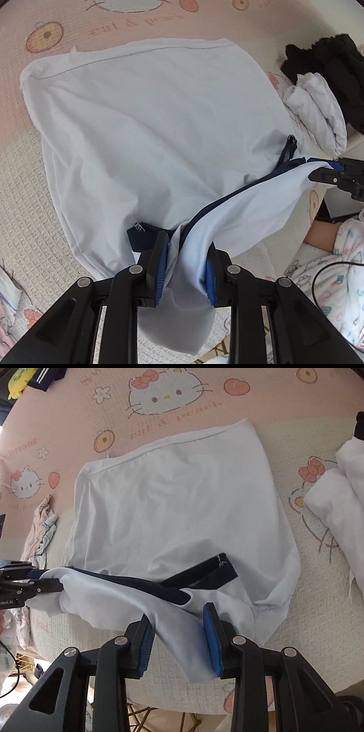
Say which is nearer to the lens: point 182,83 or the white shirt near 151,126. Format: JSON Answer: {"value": "white shirt near 151,126"}
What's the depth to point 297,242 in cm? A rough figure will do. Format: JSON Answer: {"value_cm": 22}
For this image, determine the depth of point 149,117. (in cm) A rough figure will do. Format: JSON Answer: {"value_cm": 18}
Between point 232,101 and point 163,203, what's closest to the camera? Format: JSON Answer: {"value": "point 163,203"}
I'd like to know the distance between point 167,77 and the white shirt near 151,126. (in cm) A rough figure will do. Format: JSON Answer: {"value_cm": 9}
